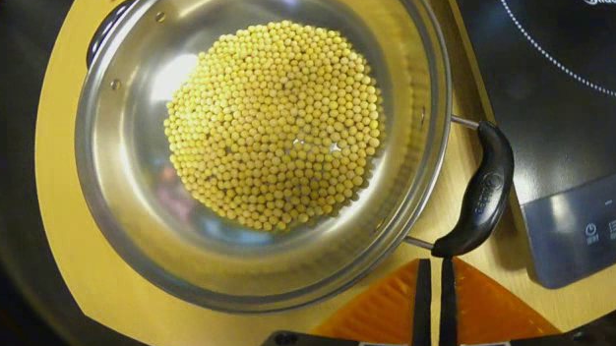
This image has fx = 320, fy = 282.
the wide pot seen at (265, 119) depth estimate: 0.230m.
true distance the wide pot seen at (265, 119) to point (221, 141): 0.040m.
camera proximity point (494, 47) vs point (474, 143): Point (494, 47).
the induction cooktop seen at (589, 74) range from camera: 0.134m.
